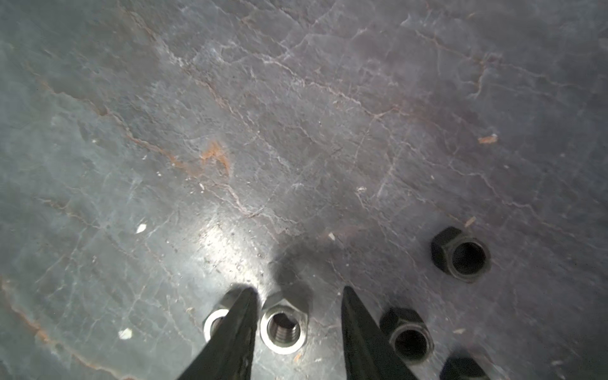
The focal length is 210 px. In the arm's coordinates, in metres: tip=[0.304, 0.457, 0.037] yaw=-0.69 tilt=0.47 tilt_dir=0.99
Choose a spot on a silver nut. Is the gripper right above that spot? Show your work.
Silver nut: at (282, 329)
Spot straight below the gripper: (302, 284)
Error right in the picture ≈ -0.011 m
Error up in the picture ≈ -0.022 m
Picture right, in the arm's axes = (cos(yaw), sin(yaw)) = (cos(-0.69), sin(-0.69)) = (0.771, -0.637)
Picture up, in the arm's axes = (-sin(yaw), cos(yaw)) = (0.637, 0.771)
Move = error right × picture right + error up × picture up = -0.011 × (0.771, -0.637) + (-0.022) × (0.637, 0.771) = (-0.022, -0.010) m
Target = tip + move = (0.304, 0.457) + (-0.022, -0.010) = (0.282, 0.447) m
Length of the move = √((-0.022)² + (-0.010)²) = 0.024 m
Lined up (within 0.02 m)? 0.024 ≥ 0.02, so no
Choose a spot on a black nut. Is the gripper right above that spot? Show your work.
Black nut: at (408, 333)
Spot straight below the gripper: (302, 284)
Error right in the picture ≈ 0.054 m
Error up in the picture ≈ -0.019 m
Picture right, in the arm's axes = (cos(yaw), sin(yaw)) = (cos(-0.69), sin(-0.69)) = (0.771, -0.637)
Picture up, in the arm's axes = (-sin(yaw), cos(yaw)) = (0.637, 0.771)
Move = error right × picture right + error up × picture up = 0.054 × (0.771, -0.637) + (-0.019) × (0.637, 0.771) = (0.030, -0.049) m
Target = tip + move = (0.304, 0.457) + (0.030, -0.049) = (0.334, 0.408) m
Length of the move = √(0.030² + (-0.049)²) = 0.057 m
Lined up (within 0.02 m)? 0.057 ≥ 0.02, so no
